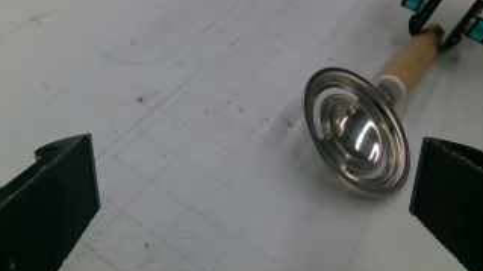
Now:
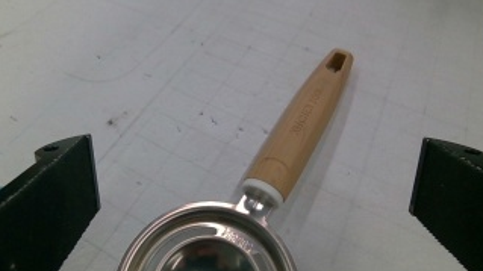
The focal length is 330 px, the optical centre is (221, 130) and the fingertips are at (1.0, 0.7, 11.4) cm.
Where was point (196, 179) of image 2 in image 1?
[221, 158]
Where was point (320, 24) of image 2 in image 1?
[343, 40]
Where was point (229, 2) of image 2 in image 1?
[258, 12]
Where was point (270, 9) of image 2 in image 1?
[297, 22]
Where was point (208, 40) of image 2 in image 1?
[237, 41]
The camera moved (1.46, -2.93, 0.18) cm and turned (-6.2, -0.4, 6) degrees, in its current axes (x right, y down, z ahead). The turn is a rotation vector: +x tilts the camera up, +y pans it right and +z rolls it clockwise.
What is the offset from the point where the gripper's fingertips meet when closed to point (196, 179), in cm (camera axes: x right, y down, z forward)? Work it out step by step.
In image 1: (221, 158)
Lens distortion: small
Without the rotation = (221, 158) rotated by (6.2, 0.4, -6) degrees = (224, 122)
Disparity in y = 122 − 179 = -57 px
Pixels from centre = 122 − 130 = -8 px
Depth = (focal length × move down − pixels from centre × move ahead) ÷ disparity = (330 × (-2.93) − (-8) × 0.18) ÷ (-57) = (-966.9 − (-1.44)) ÷ (-57) = -965.46 ÷ (-57) = 16.9 cm
Right of the camera = (x − centre x) × depth ÷ focal length = (196 − 221) × 16.9 ÷ 330 = -1.3 cm
Down from the camera = (y − centre y) × depth ÷ focal length = (179 − 130) × 16.9 ÷ 330 = 2.5 cm
Offset = (right, down, depth) − fingertips = (-1.3, 2.5, 16.9) − (1.0, 0.7, 11.4) = (-2.3, 1.8, 5.5) cm
If I closed now, would that point be between the fingertips? no
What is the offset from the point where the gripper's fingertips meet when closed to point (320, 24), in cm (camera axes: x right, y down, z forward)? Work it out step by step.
In image 1: (343, 40)
Lens distortion: small
Without the rotation = (343, 40) rotated by (6.2, 0.4, -6) degrees = (338, -13)
Disparity in y = -13 − 24 = -37 px
Pixels from centre = -13 − 130 = -143 px
Depth = (focal length × move down − pixels from centre × move ahead) ÷ disparity = (330 × (-2.93) − (-143) × 0.18) ÷ (-37) = (-966.9 − (-25.74)) ÷ (-37) = -941.16 ÷ (-37) = 25.4 cm
Right of the camera = (x − centre x) × depth ÷ focal length = (320 − 221) × 25.4 ÷ 330 = 7.6 cm
Down from the camera = (y − centre y) × depth ÷ focal length = (24 − 130) × 25.4 ÷ 330 = -8.2 cm
Offset = (right, down, depth) − fingertips = (7.6, -8.2, 25.4) − (1.0, 0.7, 11.4) = (6.6, -8.9, 14.0) cm
If I closed now, would that point be between the fingertips? no
